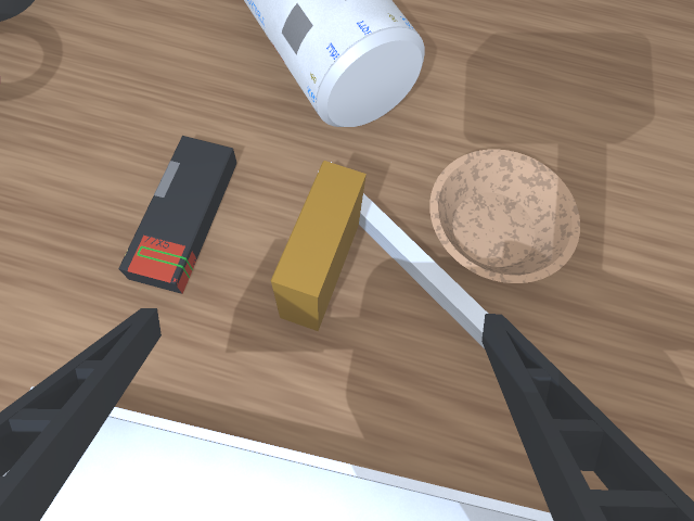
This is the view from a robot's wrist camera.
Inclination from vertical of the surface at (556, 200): 33 deg
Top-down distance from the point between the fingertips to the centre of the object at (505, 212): 0.124 metres
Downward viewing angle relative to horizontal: 67 deg
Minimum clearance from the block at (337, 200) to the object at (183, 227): 0.050 metres
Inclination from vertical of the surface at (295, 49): 20 deg
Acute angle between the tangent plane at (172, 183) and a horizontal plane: 0 deg
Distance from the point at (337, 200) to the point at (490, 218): 0.098 metres
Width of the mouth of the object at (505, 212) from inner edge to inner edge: 0.068 metres
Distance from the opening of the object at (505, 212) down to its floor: 0.018 metres
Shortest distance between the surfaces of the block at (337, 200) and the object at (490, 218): 0.034 metres
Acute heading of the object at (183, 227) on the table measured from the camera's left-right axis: 75 deg
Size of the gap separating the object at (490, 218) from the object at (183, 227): 0.107 metres
